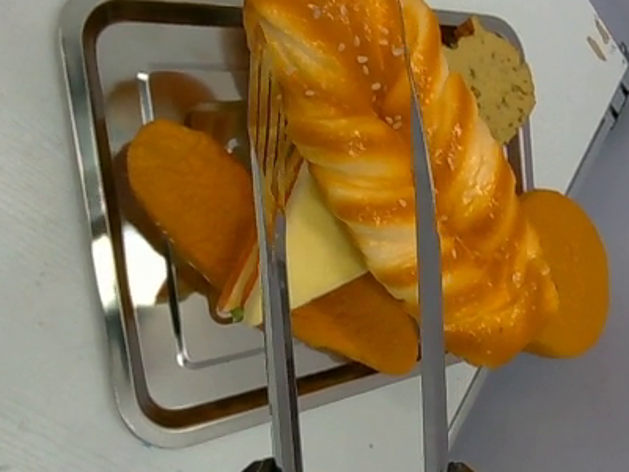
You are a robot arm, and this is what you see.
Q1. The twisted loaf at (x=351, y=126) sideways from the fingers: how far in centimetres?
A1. 0.3 cm right.

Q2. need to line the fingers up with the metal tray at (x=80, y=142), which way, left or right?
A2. Left.

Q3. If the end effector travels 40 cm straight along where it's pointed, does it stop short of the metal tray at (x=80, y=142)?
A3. No.

